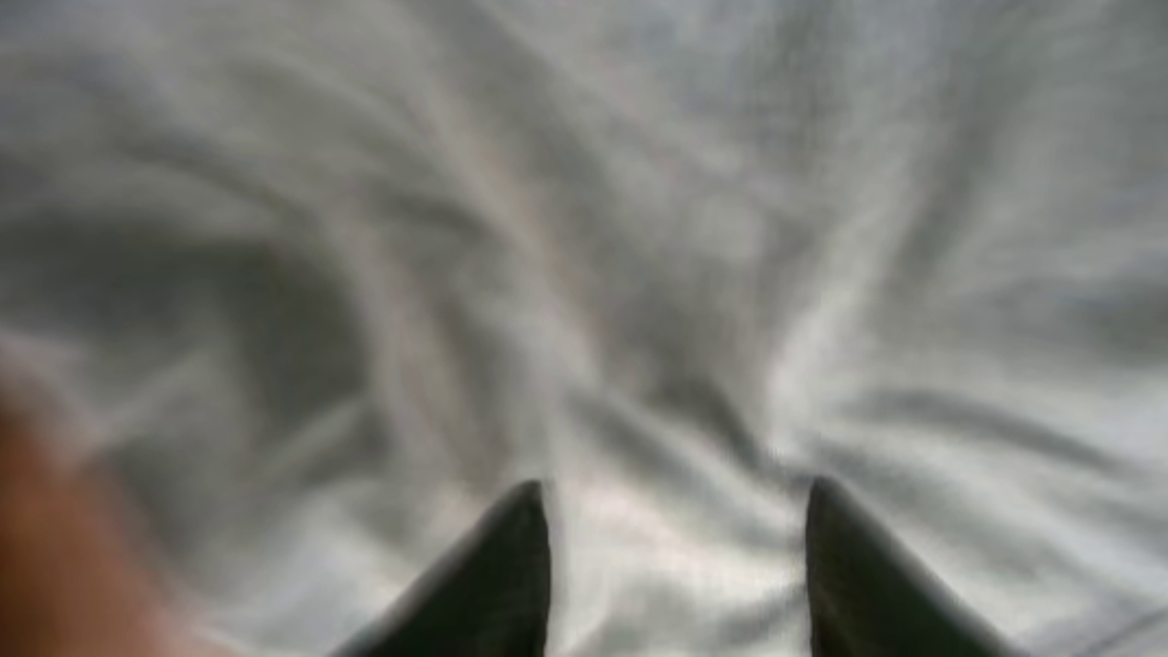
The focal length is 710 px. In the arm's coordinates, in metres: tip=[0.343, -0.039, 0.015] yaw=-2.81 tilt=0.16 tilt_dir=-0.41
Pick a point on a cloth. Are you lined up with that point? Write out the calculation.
Cloth: at (669, 190)
Where the gripper would land: (691, 433)
Gap right in the image ≈ -0.004 m
Gap up in the image ≈ 0.040 m
Image right, in the arm's axes = (cos(yaw), sin(yaw)) = (cos(-2.81), sin(-2.81)) = (-0.946, -0.326)
Image up, in the arm's axes = (-sin(yaw), cos(yaw)) = (0.326, -0.946)
Move = gap right × image right + gap up × image up = -0.004 × (-0.946, -0.326) + 0.040 × (0.326, -0.946) = (0.017, -0.037) m
Target = tip + move = (0.343, -0.039) + (0.017, -0.037) = (0.360, -0.076) m
Length of the move = √(0.017² + (-0.037)²) = 0.041 m
Lined up (within 0.02 m)? 0.041 ≥ 0.02, so no
